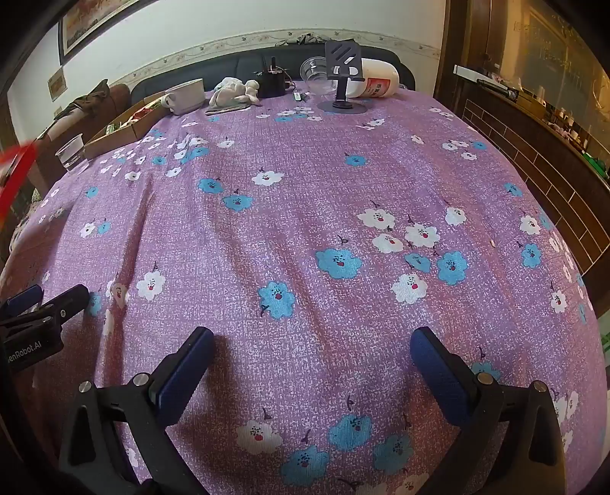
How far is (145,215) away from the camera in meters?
0.170

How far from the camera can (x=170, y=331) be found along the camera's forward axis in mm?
112

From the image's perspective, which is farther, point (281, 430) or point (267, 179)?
point (267, 179)

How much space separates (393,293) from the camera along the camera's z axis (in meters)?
0.126

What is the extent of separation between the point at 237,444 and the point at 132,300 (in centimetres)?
11.1

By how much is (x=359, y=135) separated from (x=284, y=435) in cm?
28.8

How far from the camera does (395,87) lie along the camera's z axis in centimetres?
34.8

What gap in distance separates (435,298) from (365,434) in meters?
0.084

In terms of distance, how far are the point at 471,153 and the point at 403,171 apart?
13.0cm

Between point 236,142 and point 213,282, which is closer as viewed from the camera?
point 213,282

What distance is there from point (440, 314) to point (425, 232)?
0.063 metres

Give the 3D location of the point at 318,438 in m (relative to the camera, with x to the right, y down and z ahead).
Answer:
(0.003, 0.078, 0.082)

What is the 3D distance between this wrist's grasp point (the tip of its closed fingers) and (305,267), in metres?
0.034

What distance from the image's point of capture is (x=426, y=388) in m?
0.092

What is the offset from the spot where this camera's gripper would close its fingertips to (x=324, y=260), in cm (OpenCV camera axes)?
(0.7, -3.7, 1.1)

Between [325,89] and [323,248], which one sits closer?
[323,248]

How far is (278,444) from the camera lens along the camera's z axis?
3.16 inches

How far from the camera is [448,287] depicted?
12.6cm

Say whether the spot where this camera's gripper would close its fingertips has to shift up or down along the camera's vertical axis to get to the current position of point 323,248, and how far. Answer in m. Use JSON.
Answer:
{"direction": "up", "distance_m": 0.044}

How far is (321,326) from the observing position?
0.380ft

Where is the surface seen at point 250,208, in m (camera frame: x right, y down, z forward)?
(-0.045, -0.040, 0.169)

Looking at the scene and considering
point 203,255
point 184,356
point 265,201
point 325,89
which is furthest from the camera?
point 325,89

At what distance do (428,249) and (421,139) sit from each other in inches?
7.25

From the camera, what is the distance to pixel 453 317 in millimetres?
114

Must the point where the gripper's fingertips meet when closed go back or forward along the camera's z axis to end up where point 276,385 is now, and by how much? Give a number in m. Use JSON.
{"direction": "back", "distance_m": 0.031}

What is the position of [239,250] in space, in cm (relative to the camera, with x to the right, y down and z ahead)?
(-4.6, -0.7, 14.5)

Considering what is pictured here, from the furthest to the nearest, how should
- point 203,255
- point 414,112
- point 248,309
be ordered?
1. point 414,112
2. point 203,255
3. point 248,309
